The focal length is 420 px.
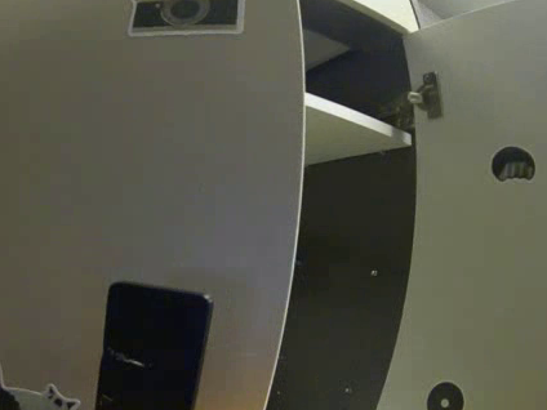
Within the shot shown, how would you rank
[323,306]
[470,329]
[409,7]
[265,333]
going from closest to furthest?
[265,333]
[470,329]
[409,7]
[323,306]

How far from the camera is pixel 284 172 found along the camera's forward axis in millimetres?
149

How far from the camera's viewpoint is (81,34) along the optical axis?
0.493 ft

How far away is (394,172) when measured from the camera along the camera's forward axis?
0.51 m

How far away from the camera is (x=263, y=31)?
15.8 cm

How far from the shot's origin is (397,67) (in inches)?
19.65

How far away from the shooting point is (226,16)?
0.516 feet

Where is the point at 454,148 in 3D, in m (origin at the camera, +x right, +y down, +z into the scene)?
(0.201, -0.072, 0.415)

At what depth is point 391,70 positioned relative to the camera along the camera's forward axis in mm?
508

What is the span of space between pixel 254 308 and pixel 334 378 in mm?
449

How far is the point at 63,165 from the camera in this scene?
0.458 feet

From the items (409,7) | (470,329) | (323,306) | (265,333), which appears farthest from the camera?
(323,306)

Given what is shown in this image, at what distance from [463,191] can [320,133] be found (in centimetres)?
18.2

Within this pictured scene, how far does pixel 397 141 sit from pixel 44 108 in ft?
1.35

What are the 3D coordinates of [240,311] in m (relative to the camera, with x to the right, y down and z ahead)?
(-0.010, 0.041, 0.137)

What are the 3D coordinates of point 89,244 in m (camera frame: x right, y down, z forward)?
(-0.065, 0.015, 0.136)

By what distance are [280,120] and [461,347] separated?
1.094 feet

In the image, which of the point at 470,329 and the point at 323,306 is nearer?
the point at 470,329

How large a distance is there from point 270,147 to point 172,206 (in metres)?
0.04

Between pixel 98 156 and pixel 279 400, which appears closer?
pixel 98 156

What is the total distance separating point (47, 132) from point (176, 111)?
5.2 centimetres

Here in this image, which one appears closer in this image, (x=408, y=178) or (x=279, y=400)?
(x=408, y=178)

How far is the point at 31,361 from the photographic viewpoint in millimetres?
126
